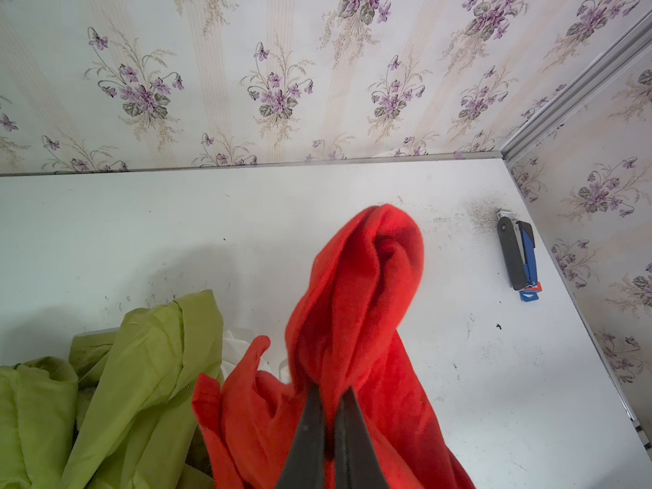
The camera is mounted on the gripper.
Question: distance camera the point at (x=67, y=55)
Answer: 37 cm

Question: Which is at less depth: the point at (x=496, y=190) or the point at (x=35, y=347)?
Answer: the point at (x=35, y=347)

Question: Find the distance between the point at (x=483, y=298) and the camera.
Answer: 57 cm

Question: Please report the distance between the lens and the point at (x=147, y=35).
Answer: 37 cm

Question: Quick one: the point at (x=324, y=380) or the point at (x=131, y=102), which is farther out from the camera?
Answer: the point at (x=131, y=102)

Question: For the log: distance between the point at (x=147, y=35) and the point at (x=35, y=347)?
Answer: 43 cm

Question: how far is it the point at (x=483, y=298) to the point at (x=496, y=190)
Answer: 29 cm

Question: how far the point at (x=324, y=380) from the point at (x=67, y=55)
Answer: 53 cm

